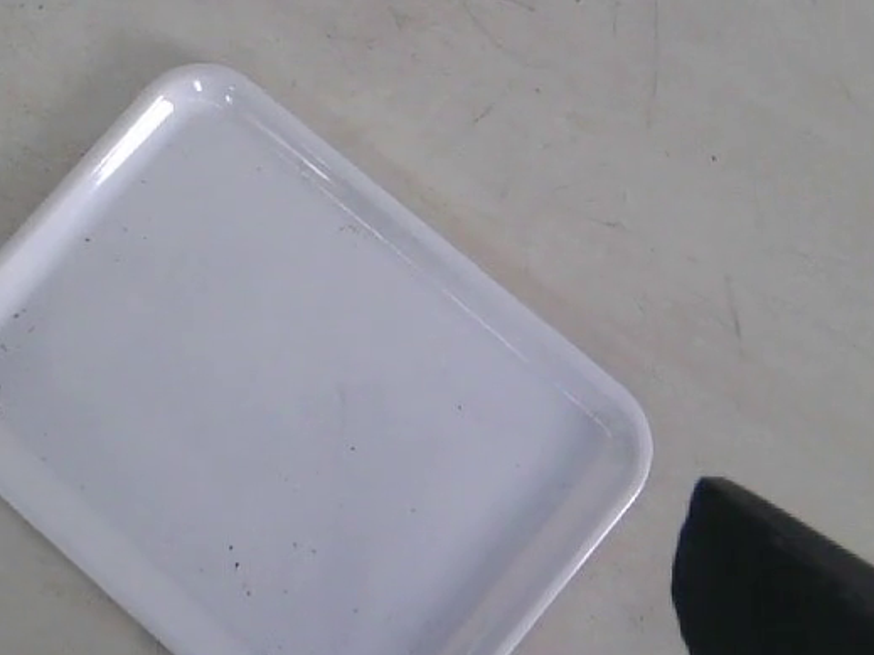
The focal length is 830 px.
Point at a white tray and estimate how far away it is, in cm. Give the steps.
Location: (270, 410)
Endpoints: (31, 218), (526, 631)
Size in the image = sqrt((526 - 31)^2 + (631 - 218)^2) = 645 px
True size: about 25.7 cm
Distance from the camera = focal length * true size / size in the image = 830 * 25.7 / 645 = 33.1 cm
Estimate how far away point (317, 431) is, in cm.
34.0
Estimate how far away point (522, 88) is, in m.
0.35
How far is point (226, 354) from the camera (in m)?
0.34
